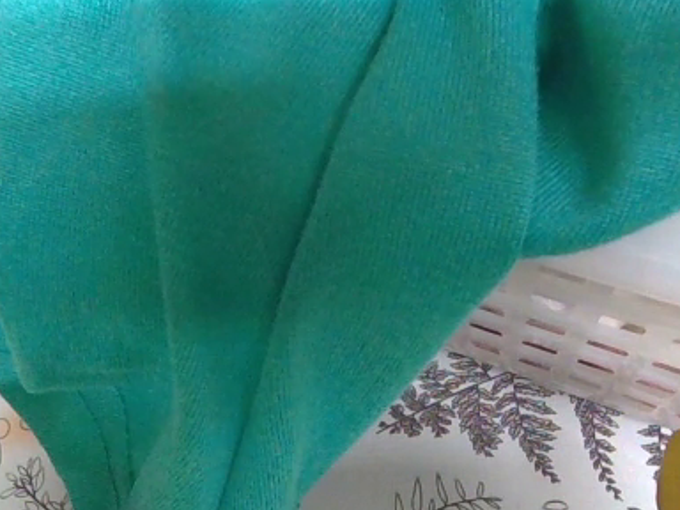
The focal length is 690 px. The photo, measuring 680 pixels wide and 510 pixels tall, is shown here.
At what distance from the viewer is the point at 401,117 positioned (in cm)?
7.3

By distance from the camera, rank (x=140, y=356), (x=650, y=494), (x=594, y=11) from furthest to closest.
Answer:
(x=650, y=494)
(x=140, y=356)
(x=594, y=11)

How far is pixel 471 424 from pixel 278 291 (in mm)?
96

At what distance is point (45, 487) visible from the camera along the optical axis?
0.164 m

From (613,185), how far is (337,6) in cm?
3.5

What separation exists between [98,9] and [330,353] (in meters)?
0.048

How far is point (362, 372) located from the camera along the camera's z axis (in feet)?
0.284

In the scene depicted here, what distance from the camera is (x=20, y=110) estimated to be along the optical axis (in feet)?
0.244

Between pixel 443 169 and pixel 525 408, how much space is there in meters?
0.109

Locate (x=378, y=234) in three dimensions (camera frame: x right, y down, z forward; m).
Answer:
(0.004, -0.002, 0.079)

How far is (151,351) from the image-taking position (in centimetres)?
9.2

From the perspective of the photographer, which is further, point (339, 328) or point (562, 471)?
point (562, 471)

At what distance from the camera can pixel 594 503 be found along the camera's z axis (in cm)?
15.4

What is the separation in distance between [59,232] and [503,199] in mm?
52

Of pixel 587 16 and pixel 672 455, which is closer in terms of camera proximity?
pixel 587 16

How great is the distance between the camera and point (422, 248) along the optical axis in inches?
3.08

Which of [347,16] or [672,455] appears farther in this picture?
[672,455]

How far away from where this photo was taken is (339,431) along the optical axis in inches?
3.64

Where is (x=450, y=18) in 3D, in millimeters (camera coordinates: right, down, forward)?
(11, -24, 69)

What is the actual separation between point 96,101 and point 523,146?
0.046 metres

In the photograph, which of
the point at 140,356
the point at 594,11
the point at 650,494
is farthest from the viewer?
the point at 650,494

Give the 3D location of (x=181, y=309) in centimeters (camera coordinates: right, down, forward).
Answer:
(-1.9, 0.7, 8.4)

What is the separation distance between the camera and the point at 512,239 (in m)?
0.076
